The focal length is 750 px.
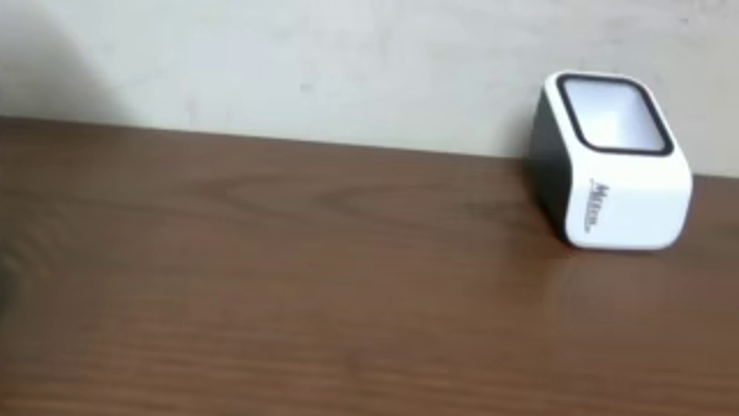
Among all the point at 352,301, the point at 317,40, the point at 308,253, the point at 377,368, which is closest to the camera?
the point at 377,368

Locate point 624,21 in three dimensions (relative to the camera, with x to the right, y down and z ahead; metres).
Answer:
(0.192, -0.139, 0.573)

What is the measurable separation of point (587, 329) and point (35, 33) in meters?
0.426

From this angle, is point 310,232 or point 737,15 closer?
point 310,232

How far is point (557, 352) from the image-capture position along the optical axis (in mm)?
408

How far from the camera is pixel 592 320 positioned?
1.446ft

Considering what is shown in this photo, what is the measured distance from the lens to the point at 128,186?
506 mm

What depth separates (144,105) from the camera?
0.573m

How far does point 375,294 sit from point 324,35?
0.220 m

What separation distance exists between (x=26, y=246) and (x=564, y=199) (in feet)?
1.087

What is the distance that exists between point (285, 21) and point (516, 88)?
0.183 meters

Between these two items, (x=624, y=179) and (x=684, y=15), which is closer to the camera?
(x=624, y=179)

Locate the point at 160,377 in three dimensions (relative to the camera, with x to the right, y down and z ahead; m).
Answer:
(-0.098, 0.079, 0.346)

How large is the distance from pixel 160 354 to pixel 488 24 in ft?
1.140

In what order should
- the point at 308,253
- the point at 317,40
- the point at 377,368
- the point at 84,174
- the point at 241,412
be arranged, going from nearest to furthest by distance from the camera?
1. the point at 241,412
2. the point at 377,368
3. the point at 308,253
4. the point at 84,174
5. the point at 317,40

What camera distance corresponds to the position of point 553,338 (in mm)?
418

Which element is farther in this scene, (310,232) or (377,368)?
(310,232)

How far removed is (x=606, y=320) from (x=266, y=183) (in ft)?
0.812

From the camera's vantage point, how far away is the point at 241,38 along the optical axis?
0.556m

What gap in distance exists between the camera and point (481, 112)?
59.8 centimetres

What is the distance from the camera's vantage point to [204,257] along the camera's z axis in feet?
1.448

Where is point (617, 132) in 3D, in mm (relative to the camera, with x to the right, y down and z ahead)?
(166, -50, 505)

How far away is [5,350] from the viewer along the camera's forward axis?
0.348 m
